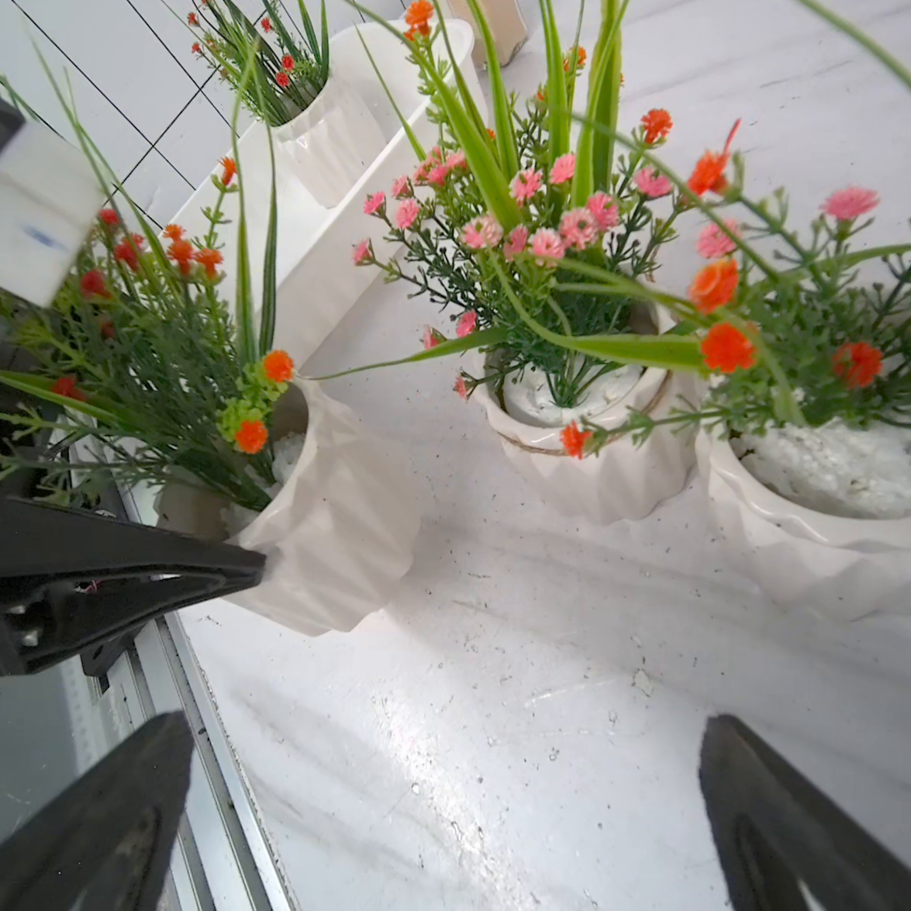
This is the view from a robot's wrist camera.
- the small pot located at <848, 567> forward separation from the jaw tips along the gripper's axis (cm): 5.9
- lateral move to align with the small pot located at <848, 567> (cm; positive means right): 11.8
